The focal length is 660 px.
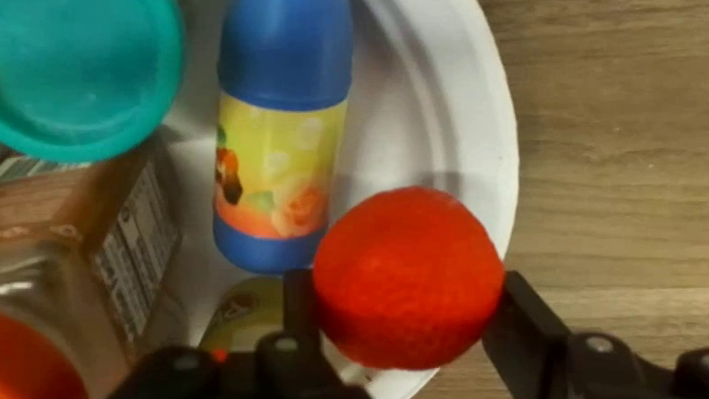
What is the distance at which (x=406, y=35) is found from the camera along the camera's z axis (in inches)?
6.61

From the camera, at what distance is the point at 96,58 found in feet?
0.432

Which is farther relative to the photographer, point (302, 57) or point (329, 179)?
point (329, 179)

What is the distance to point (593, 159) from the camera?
20.4cm

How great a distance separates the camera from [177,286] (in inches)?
8.56

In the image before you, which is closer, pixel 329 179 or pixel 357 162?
pixel 329 179

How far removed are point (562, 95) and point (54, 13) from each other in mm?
136

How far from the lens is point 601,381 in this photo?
113 mm

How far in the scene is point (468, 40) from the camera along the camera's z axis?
16.6 cm

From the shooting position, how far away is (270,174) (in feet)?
0.528

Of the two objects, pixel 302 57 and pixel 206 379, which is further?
pixel 302 57

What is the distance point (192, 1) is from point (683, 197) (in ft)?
0.514

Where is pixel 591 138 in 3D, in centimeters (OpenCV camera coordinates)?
(6.9, -1.8, 20.1)

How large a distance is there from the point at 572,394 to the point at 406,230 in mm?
50

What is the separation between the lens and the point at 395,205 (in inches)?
6.11

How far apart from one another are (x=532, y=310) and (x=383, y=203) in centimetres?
4.1

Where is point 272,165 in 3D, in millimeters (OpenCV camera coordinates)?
(-20, -8, 160)

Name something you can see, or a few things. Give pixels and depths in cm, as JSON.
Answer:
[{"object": "blue bottle", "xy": [287, 43], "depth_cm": 14.5}]
